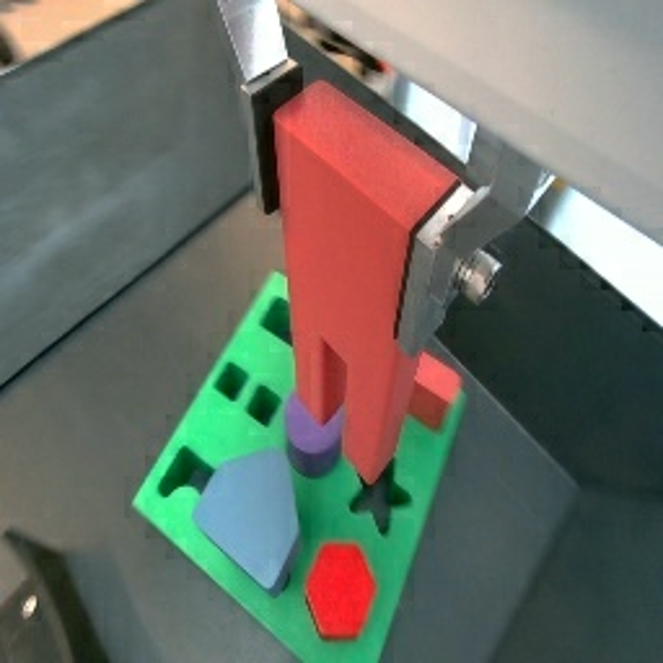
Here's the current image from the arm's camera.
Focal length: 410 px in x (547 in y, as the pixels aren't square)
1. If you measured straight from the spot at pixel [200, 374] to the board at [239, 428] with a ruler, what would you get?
Looks like 103 millimeters.
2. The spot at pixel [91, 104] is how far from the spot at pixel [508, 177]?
537 millimeters
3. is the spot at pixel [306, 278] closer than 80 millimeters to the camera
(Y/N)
N
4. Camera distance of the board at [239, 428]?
Maybe 387 millimeters.
